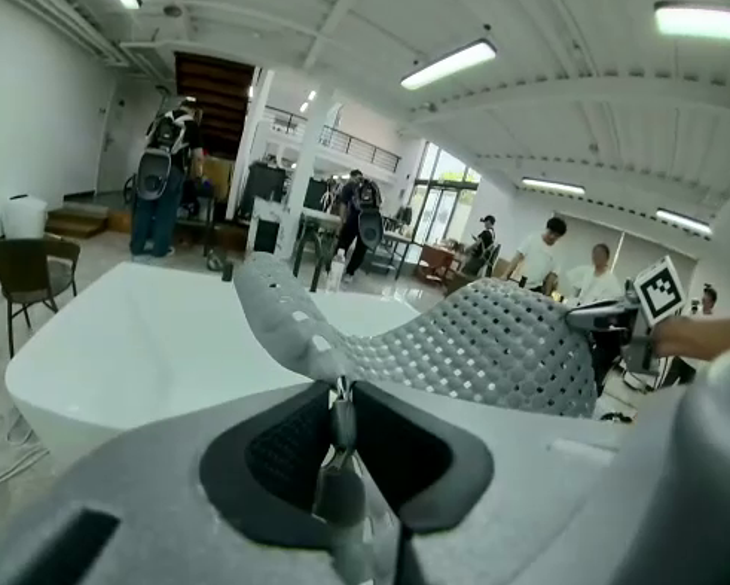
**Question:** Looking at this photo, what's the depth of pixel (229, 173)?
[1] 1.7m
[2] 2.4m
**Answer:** 2

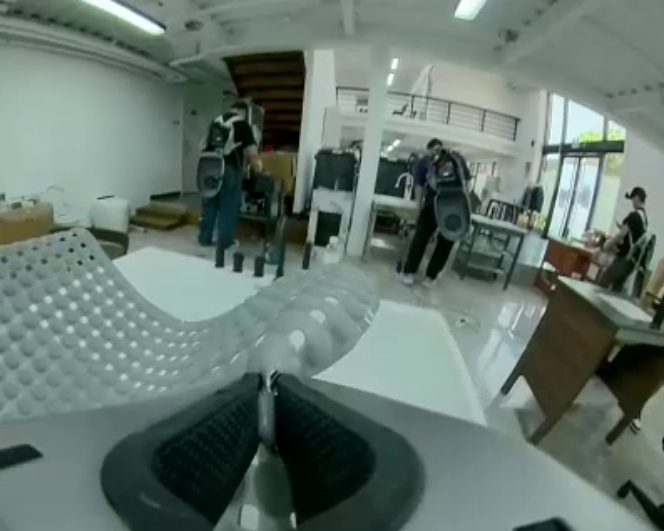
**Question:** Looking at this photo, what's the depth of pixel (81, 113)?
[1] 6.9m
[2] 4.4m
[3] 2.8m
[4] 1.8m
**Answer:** 4

